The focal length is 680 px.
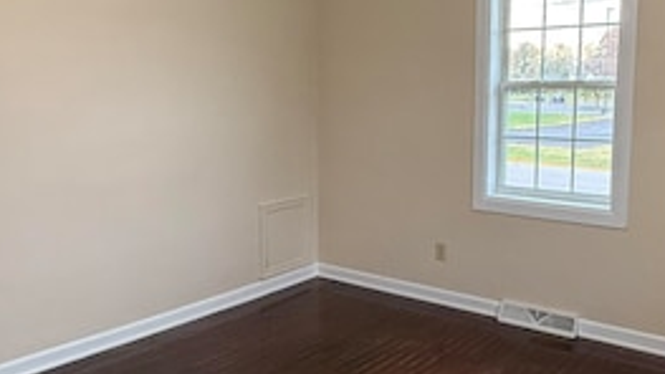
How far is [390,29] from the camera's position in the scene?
4.70 m

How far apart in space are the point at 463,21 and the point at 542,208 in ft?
4.23

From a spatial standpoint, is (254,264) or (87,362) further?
(254,264)

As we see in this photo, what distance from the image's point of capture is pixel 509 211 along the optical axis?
4289 millimetres

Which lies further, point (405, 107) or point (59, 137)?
point (405, 107)

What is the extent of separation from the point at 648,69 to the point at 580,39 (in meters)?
0.47

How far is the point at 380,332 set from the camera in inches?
165

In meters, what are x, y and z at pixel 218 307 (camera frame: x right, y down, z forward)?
(-0.76, 0.80, 4.59)

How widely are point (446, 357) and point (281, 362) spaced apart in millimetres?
908

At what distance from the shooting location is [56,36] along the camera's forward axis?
11.5 ft

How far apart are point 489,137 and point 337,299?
5.06 ft

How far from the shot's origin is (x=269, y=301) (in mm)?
4770

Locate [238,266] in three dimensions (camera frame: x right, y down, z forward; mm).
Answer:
(-644, 544, 4729)

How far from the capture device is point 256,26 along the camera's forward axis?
4.65 meters

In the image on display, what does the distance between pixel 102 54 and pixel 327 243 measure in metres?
2.31

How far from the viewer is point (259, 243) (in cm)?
486

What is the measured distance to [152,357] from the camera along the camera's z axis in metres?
3.83

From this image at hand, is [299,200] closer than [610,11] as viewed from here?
No

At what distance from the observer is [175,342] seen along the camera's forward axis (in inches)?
159

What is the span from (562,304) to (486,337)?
505mm

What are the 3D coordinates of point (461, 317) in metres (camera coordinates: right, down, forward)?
(0.84, 0.84, 4.45)
